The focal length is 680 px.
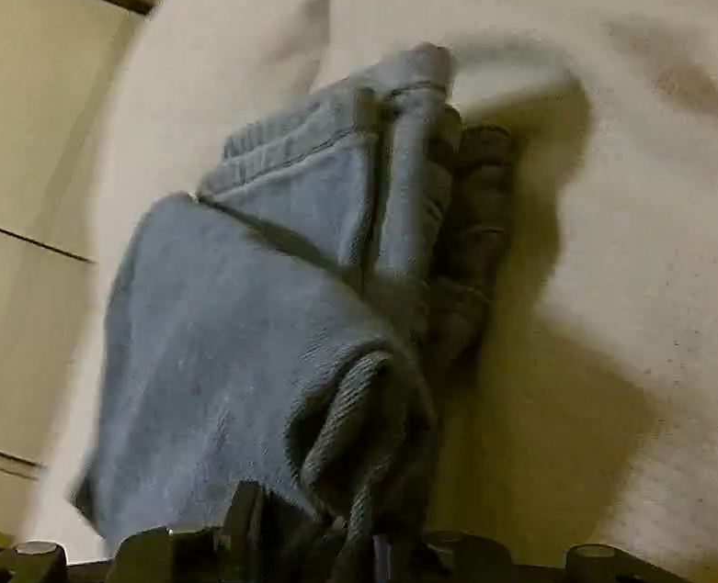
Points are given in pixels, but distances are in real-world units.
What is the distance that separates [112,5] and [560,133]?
93.79 inches

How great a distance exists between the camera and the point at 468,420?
17.8 centimetres

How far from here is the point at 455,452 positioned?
6.98 inches

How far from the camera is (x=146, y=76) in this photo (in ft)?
2.59

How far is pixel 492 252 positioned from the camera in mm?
184

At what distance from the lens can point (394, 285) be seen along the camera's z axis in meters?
0.17

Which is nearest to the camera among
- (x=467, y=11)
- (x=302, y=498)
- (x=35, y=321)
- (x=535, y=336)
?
(x=302, y=498)

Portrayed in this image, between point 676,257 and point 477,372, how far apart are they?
0.06 metres

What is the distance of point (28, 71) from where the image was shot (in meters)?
2.11

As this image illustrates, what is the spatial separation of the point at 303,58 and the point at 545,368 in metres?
0.37

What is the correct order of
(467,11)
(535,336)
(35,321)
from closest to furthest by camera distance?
(535,336)
(467,11)
(35,321)

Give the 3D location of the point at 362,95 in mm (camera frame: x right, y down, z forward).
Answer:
(1, -52, 178)

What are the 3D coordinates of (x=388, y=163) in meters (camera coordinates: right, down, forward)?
(0.008, -0.033, 0.180)

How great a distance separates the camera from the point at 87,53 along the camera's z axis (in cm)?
216.9

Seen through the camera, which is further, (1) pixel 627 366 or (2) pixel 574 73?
(2) pixel 574 73

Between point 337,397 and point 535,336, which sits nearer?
point 337,397

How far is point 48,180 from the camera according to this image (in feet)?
7.16

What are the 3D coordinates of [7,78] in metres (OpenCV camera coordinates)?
(-1.176, -0.753, 2.085)

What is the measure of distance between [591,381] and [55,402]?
2.44 m

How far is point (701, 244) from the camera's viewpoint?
134mm

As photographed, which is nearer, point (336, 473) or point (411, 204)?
point (336, 473)

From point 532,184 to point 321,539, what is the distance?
0.11 metres

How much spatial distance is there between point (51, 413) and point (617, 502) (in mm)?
2459
